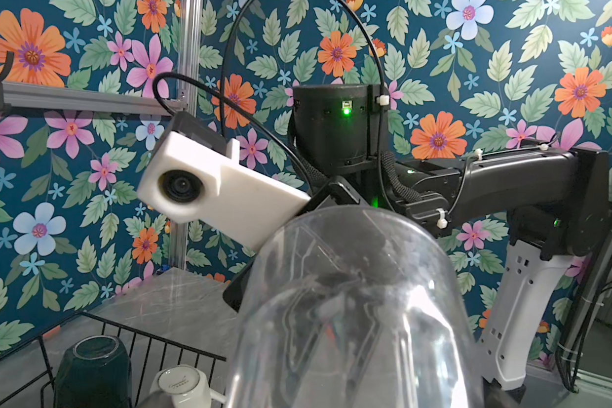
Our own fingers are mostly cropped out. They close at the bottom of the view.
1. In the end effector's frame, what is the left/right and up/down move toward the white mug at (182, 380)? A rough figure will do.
18 cm to the left, 25 cm down
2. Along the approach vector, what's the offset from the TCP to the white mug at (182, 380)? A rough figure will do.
21 cm
